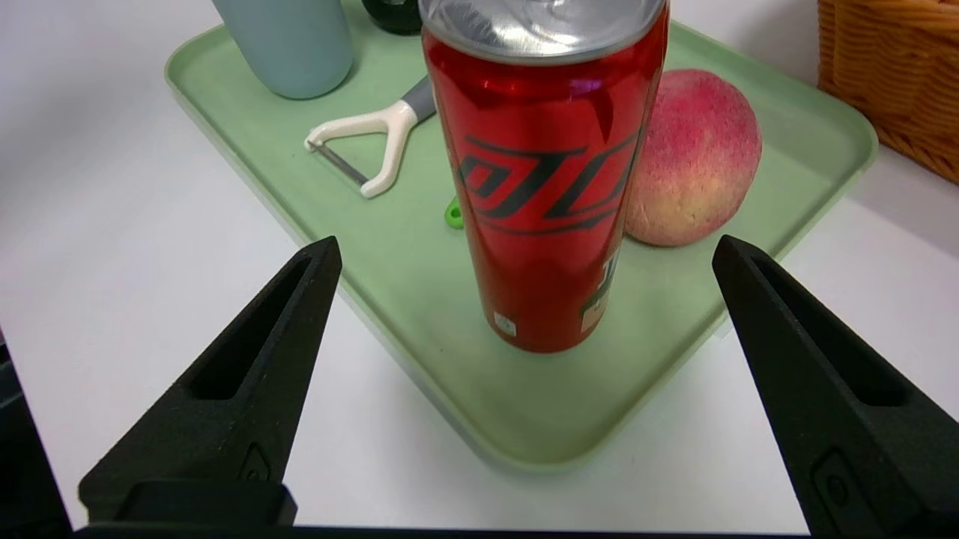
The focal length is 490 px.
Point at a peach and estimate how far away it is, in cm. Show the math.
Location: (697, 156)
Edges: (672, 245), (722, 79)
Size in pixels = sqrt((722 - 672)**2 + (245 - 79)**2) = 173 px
Actual size ~ 7.4 cm
Distance = focal length * actual size / size in pixels = 490 * 7.4 / 173 = 21.0 cm
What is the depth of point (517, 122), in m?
0.10
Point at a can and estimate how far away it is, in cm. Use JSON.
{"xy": [545, 173], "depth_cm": 11.6}
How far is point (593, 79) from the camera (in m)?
0.10
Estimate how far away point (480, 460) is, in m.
0.20
